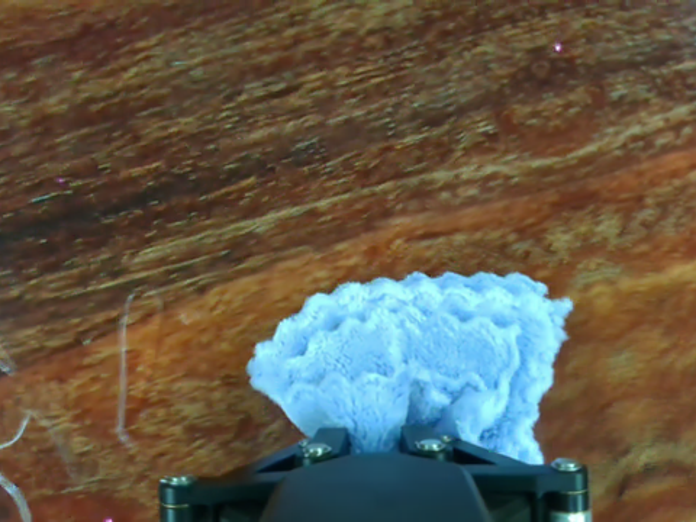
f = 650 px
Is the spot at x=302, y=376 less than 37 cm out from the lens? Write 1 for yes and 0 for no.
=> 1
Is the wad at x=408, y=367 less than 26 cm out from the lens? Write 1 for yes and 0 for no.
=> 1
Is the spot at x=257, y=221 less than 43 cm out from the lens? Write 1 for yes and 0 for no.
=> 1
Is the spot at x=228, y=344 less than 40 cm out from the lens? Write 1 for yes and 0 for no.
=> 1
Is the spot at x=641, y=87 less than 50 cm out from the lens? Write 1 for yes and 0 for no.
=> 1
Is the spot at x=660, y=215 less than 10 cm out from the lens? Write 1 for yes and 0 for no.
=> 0
